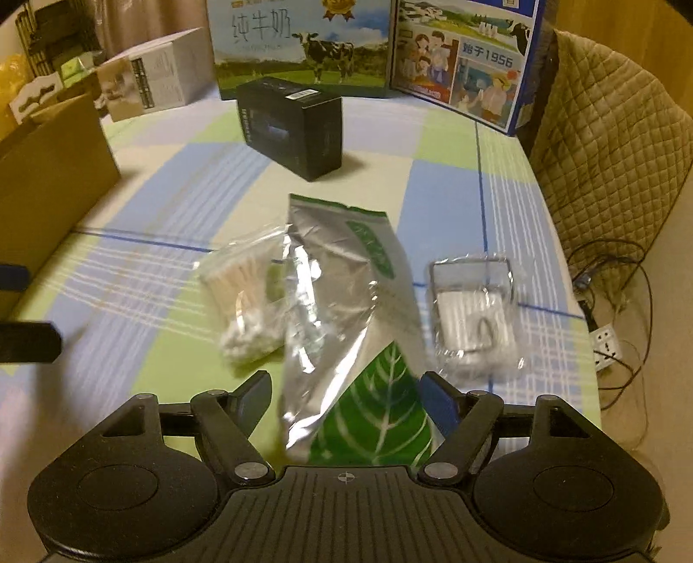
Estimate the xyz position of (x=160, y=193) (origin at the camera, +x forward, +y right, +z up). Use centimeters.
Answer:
(28.8, -19.8, 11.1)

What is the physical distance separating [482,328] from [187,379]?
0.585 ft

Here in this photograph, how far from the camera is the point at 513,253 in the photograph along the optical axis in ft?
0.794

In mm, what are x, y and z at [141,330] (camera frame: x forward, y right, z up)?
(196, -147, -22)

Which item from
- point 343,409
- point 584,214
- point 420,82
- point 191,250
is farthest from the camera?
point 584,214

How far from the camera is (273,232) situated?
24.6 cm

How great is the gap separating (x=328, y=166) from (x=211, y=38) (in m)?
0.334

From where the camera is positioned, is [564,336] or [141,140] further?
[141,140]

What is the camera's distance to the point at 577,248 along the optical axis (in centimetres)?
55.7

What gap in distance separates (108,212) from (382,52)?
16.26 inches

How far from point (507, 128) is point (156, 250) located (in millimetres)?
453

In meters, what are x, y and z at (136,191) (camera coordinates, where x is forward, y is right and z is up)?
(0.295, -0.239, 0.122)

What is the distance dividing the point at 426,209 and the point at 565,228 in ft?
1.524

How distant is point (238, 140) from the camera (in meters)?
0.347

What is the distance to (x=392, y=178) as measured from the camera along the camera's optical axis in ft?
0.970

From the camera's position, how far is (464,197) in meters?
0.283

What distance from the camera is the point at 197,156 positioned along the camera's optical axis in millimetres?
329

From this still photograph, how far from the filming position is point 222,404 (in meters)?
0.091

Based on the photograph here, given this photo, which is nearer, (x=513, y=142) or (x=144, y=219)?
(x=144, y=219)

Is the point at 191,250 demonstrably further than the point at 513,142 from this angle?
No

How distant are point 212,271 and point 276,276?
0.171ft

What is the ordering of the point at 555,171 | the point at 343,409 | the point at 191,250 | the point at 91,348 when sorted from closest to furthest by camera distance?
the point at 343,409 → the point at 91,348 → the point at 191,250 → the point at 555,171

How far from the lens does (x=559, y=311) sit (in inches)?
8.19
